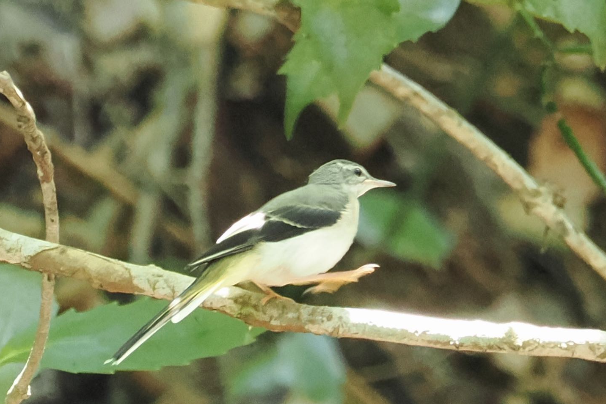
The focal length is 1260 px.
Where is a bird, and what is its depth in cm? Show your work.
Location: (279, 245)
Endpoints: (107, 360), (388, 181)
Apparent size = √((388 - 107)² + (360 - 181)²) = 333 px
Physical size ≈ 16.7 cm
Depth = focal length · physical size / apparent size = 1260 · 16.7 / 333 = 63.2 cm
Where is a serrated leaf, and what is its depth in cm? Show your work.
Location: (118, 326)
Endpoints: (4, 347), (259, 331)
Apparent size = √((259 - 4)² + (347 - 331)²) = 256 px
Physical size ≈ 13.1 cm
Depth = focal length · physical size / apparent size = 1260 · 13.1 / 256 = 64.5 cm
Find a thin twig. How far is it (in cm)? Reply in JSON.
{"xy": [364, 319], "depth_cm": 60.9}
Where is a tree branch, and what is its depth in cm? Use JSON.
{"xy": [525, 190], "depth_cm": 73.2}
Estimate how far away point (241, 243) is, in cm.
61.2
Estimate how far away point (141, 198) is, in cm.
97.5
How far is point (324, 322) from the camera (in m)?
0.613
